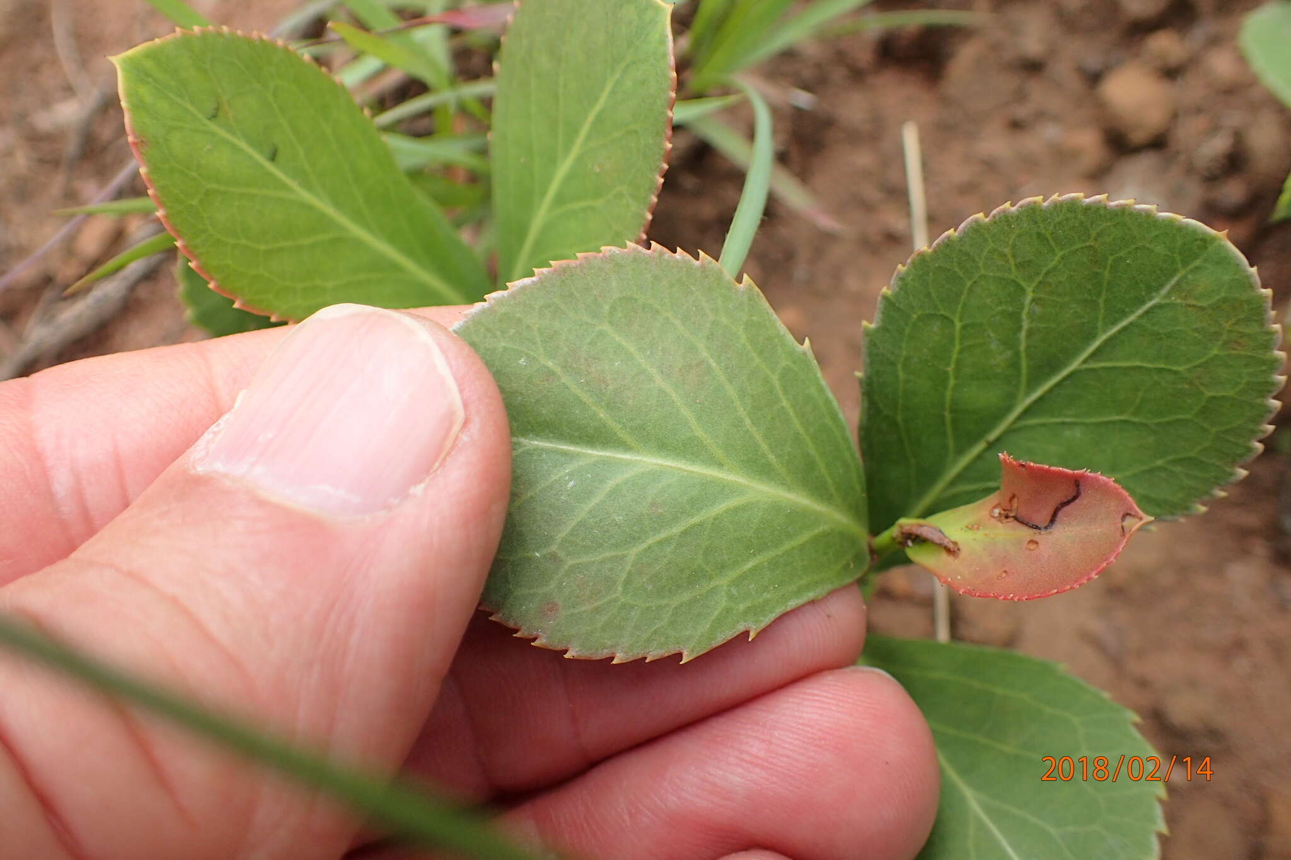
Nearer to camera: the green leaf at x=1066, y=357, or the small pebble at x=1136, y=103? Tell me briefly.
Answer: The green leaf.
